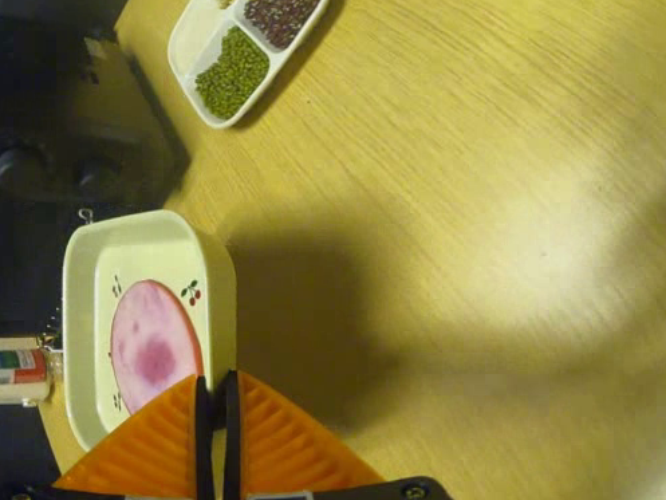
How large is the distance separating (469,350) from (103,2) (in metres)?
0.584

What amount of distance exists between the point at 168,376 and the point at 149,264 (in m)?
0.059

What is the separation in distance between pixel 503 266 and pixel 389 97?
11.8 centimetres

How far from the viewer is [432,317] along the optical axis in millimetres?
214

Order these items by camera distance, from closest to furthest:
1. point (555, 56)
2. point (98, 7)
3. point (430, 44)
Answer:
point (555, 56), point (430, 44), point (98, 7)

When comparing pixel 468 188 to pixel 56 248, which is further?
pixel 56 248

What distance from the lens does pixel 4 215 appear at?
10.66 inches

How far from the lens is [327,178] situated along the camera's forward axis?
25.4cm

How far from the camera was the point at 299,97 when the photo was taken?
26.4 cm

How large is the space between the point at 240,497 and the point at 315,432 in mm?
34

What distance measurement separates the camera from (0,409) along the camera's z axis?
779 millimetres

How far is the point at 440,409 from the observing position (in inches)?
8.20

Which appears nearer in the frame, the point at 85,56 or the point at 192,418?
the point at 192,418

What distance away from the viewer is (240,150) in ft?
0.996

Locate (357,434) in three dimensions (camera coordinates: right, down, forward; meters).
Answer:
(0.022, 0.126, 0.239)

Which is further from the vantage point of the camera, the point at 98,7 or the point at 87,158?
the point at 98,7

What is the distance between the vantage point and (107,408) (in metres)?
0.202

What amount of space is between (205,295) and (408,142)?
0.462ft

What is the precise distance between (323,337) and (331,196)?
9.6 cm

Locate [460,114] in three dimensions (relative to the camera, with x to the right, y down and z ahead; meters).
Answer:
(0.067, -0.072, 0.200)

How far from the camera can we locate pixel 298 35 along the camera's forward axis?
24.3cm

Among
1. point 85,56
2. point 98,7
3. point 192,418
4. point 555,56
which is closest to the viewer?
point 192,418

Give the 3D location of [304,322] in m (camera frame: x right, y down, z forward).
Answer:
(-0.016, 0.052, 0.267)
